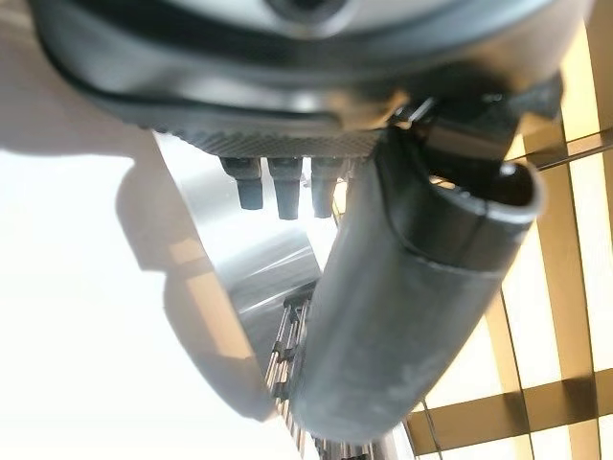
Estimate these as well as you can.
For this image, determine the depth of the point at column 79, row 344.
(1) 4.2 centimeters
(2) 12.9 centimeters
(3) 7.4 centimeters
(3)
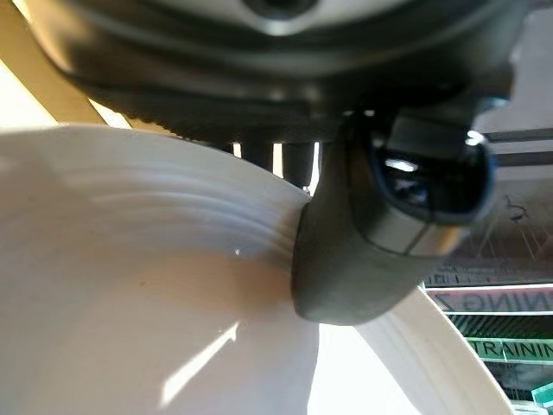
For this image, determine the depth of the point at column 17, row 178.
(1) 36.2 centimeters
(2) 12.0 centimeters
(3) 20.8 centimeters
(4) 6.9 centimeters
(4)
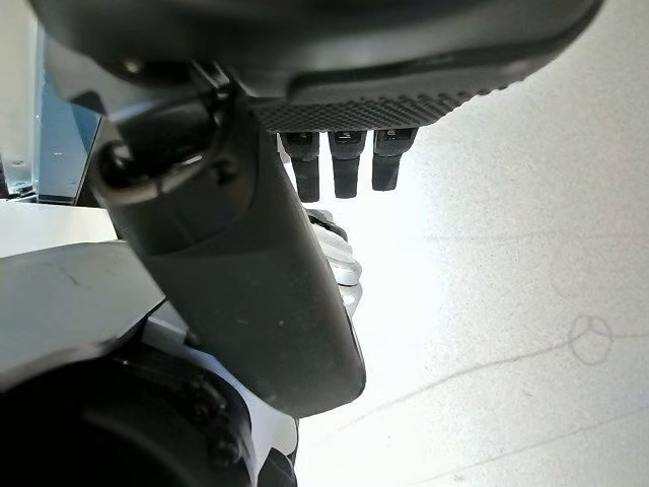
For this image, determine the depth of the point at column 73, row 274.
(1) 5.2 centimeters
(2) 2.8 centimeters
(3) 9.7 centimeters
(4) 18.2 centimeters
(3)
